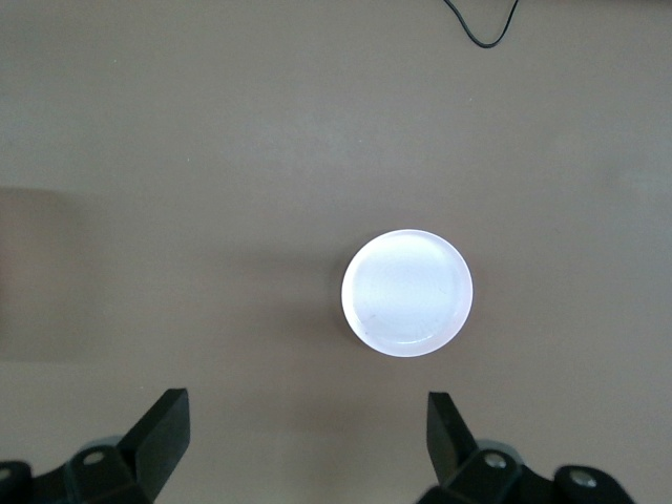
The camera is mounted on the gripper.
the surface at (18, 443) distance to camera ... 63 cm
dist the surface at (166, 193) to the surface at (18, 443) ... 46 cm
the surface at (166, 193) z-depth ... 57 cm
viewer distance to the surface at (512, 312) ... 60 cm
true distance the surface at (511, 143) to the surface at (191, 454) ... 67 cm
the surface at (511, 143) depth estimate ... 56 cm
